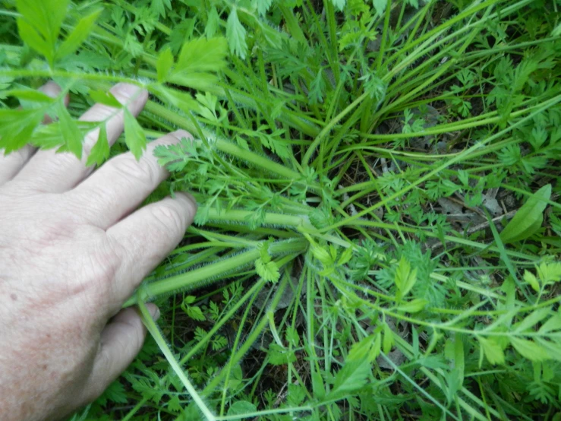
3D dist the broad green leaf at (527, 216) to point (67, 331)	223 millimetres
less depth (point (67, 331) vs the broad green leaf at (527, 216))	point (67, 331)
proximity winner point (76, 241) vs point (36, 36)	point (36, 36)
